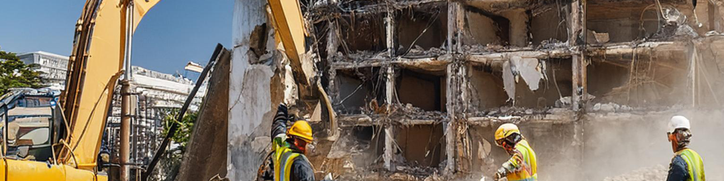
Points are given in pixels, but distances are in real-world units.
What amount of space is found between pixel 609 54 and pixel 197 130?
811 centimetres

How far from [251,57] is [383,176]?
352 centimetres

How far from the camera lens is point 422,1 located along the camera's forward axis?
15.5m

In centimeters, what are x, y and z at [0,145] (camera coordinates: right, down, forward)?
(-298, 46, 689)

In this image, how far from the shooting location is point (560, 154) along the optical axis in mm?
14410

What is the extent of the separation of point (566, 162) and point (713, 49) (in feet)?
11.1

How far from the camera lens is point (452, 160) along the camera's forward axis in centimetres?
1497

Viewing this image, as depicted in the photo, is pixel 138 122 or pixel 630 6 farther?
pixel 138 122

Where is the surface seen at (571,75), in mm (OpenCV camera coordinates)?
(4163, -294, 15218)

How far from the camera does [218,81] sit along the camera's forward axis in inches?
627

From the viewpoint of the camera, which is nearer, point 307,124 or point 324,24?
point 307,124

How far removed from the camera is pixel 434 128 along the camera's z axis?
53.6 ft

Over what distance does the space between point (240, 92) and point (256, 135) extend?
97 cm

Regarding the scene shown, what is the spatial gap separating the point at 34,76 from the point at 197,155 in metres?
19.1

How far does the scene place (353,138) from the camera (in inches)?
644

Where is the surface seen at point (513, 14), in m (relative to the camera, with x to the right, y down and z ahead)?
(3.19, -1.59, 16.28)

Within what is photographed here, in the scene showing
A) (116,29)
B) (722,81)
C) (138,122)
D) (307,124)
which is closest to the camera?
(307,124)

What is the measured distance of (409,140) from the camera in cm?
1647

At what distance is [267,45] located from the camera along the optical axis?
1578 cm

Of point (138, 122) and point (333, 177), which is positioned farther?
point (138, 122)

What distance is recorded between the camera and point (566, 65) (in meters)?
15.8

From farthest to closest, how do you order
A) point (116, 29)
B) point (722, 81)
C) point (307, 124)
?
point (722, 81) → point (116, 29) → point (307, 124)

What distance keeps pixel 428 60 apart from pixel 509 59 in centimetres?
165
